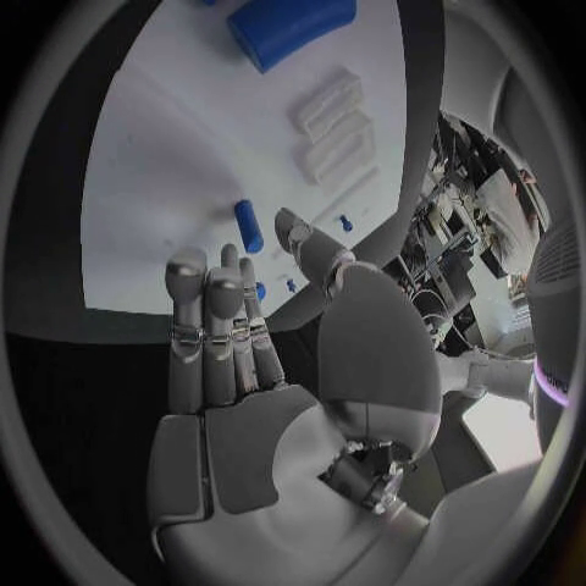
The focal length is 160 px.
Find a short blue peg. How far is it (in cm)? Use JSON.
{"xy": [249, 225], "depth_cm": 12.2}
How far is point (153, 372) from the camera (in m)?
0.258
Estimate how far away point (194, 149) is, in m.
0.086
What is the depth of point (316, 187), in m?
0.165
